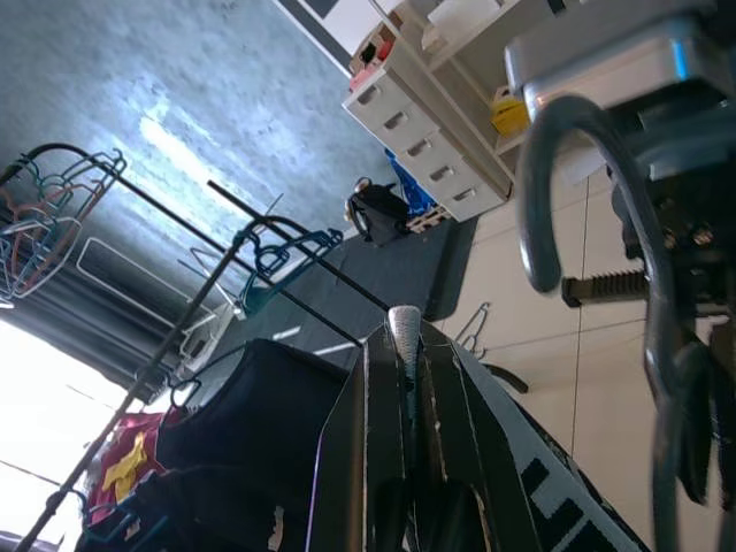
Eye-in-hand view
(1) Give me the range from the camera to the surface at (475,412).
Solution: The depth is 0.073 metres.
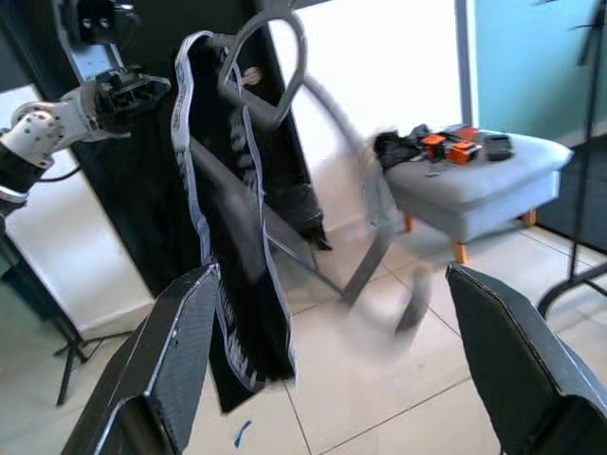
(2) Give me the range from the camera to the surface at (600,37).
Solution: The depth is 0.801 metres.
